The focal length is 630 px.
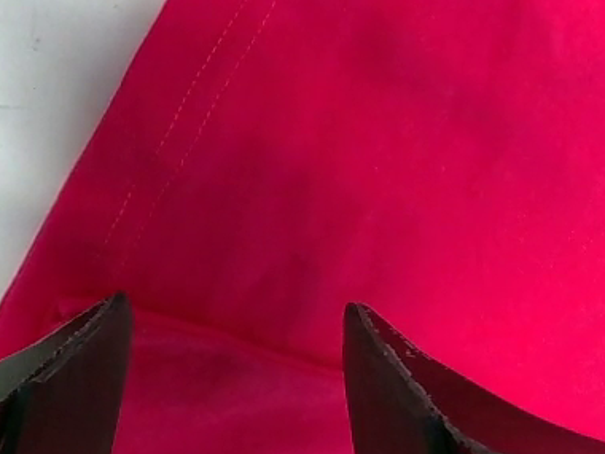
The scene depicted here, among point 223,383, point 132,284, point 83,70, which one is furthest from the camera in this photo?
point 223,383

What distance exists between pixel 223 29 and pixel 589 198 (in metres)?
0.132

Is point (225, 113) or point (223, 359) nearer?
point (225, 113)

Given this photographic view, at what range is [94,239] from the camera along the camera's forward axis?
151 millimetres

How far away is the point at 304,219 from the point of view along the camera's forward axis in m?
0.170

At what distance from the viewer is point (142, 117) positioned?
144 millimetres

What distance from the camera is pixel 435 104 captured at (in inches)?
6.73

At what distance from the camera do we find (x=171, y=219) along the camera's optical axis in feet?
0.513

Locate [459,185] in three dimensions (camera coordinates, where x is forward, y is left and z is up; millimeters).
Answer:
(185, -45, 12)

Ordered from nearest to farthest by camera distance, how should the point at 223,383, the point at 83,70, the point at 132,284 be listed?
the point at 83,70, the point at 132,284, the point at 223,383

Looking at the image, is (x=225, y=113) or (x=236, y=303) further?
(x=236, y=303)

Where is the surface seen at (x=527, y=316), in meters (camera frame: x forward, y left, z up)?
(0.217, -0.077, -0.031)

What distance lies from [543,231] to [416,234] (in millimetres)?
47

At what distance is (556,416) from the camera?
0.804 feet

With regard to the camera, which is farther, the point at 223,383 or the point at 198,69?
the point at 223,383

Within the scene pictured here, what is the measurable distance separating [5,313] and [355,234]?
95 millimetres

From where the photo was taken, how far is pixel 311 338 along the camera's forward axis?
7.28 inches

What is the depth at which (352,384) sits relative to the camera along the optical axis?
0.457 feet

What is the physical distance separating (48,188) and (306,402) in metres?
0.102

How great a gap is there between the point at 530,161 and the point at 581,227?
3.6cm

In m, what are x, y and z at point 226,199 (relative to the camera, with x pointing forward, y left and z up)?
(0.160, 0.020, 0.007)

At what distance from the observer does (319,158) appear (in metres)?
0.165

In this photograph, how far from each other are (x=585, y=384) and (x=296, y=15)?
182 millimetres
